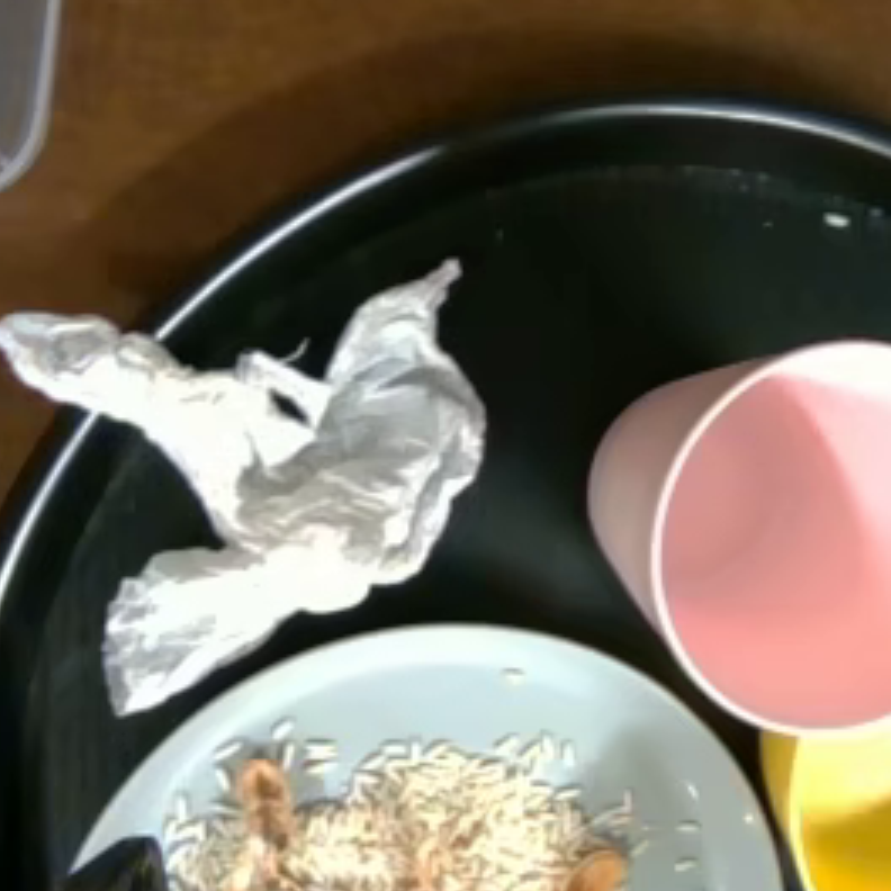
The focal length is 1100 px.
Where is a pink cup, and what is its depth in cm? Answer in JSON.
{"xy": [804, 487], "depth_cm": 27.1}
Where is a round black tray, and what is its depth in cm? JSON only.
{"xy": [680, 234], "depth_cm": 28.3}
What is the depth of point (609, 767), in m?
0.294
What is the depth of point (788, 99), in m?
0.268
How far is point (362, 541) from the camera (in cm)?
24.2
